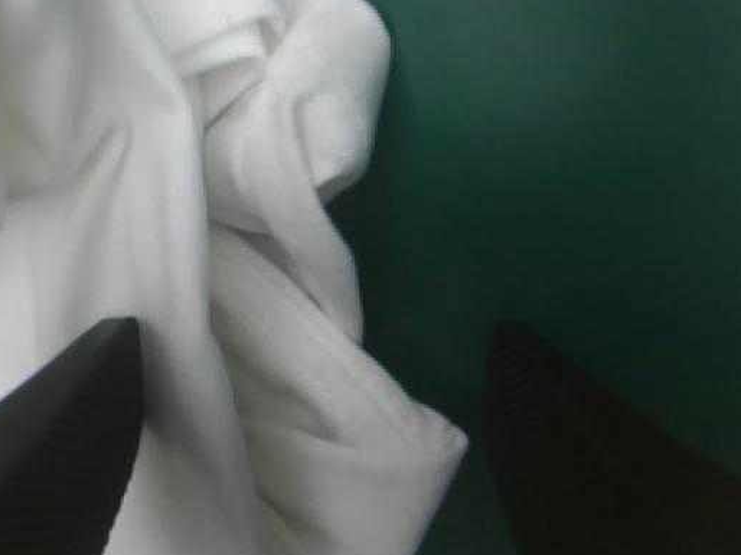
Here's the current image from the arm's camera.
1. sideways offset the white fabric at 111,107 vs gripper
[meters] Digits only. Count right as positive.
-0.03
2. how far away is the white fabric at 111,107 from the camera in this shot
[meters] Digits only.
0.12
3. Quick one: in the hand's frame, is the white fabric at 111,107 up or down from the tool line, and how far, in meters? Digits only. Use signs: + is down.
-0.04
